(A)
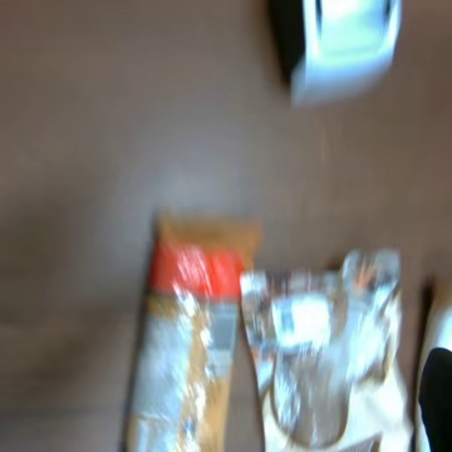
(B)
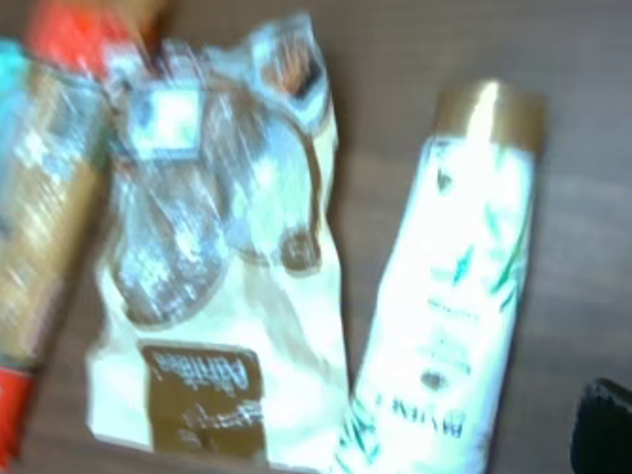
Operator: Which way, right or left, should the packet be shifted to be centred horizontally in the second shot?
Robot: right
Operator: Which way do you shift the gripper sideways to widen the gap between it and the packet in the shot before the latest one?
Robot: left
